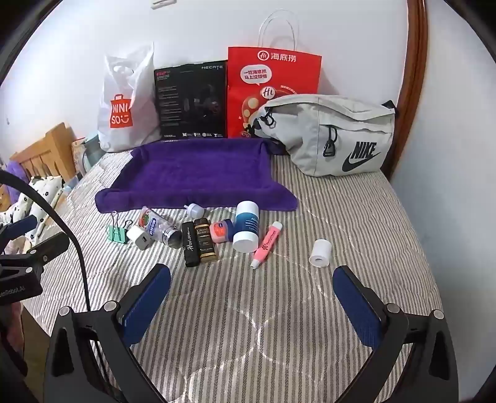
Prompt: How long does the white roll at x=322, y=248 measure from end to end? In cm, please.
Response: about 4.2 cm

